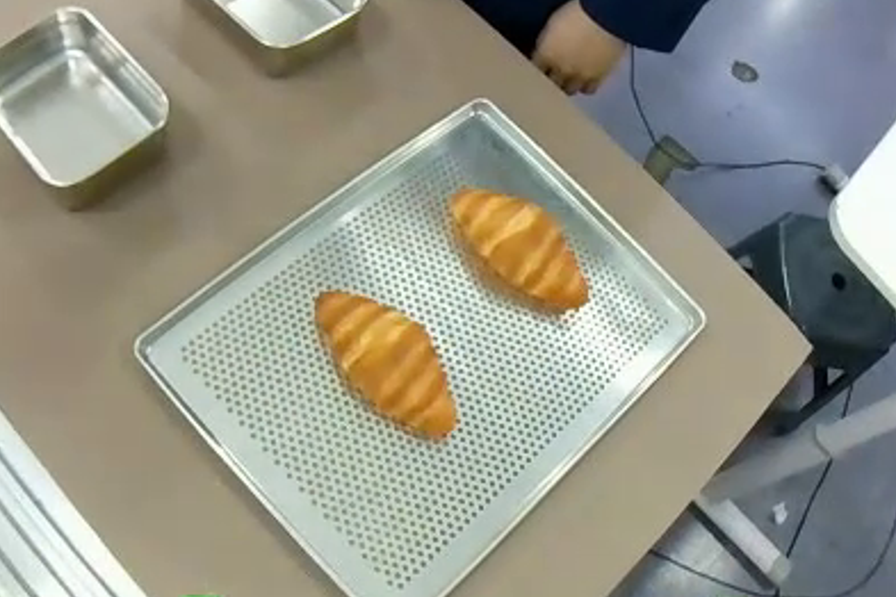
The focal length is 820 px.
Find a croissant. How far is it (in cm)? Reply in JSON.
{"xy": [386, 356], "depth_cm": 61.8}
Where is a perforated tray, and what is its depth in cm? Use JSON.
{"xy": [395, 511], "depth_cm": 62.6}
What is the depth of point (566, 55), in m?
0.865
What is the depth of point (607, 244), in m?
0.754
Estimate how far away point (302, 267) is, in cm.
67.5
